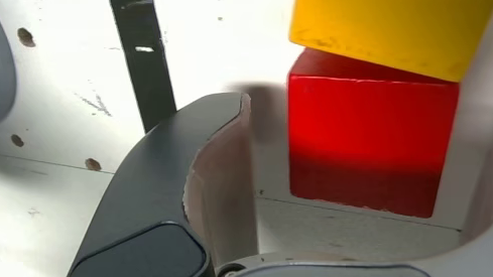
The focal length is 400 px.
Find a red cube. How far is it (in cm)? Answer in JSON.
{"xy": [371, 125], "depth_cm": 9.9}
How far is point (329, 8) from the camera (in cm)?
8.7
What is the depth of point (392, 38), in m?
0.086
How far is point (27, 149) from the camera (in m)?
0.221
